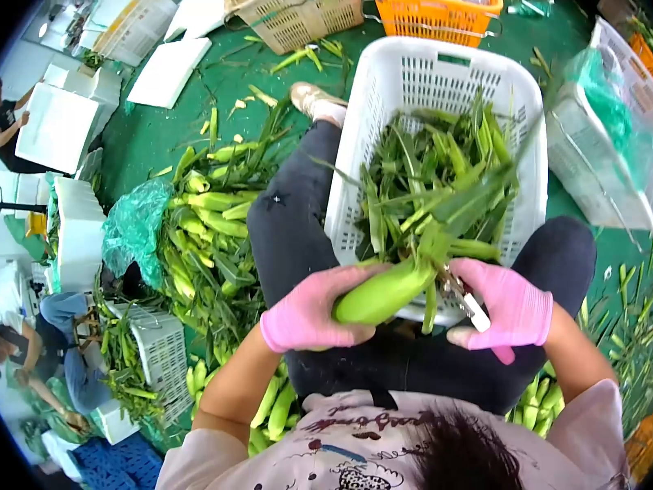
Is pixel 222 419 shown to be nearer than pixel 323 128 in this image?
Yes

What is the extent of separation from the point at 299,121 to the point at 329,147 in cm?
35.1

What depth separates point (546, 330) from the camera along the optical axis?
0.543 ft

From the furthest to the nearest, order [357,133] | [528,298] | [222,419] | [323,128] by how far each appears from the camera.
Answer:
1. [323,128]
2. [357,133]
3. [222,419]
4. [528,298]

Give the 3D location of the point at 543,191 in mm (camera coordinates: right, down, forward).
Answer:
(417, -103, 342)

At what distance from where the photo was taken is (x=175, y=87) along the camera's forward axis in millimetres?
958

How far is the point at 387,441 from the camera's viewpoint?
0.171 meters

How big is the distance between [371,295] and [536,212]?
1.291 ft

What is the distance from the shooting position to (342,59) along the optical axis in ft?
2.384

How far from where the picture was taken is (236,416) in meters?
0.296

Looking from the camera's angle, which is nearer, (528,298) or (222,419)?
(528,298)

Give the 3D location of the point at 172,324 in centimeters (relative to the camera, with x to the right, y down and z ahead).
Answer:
(-67.2, 34.2, 89.8)

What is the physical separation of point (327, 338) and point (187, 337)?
1006 millimetres

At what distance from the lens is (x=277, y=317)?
27.3 centimetres

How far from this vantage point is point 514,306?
0.620 ft

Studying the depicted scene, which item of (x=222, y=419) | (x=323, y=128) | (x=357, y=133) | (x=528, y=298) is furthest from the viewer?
(x=323, y=128)

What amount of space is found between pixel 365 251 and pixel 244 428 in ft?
1.524

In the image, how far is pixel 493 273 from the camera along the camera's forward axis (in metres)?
0.222

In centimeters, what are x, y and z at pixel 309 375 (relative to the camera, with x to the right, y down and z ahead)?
(-3.1, 22.6, 39.3)

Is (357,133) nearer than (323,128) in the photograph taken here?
Yes

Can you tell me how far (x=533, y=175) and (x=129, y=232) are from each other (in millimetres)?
1341

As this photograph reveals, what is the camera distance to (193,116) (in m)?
0.943

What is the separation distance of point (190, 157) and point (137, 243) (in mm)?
432
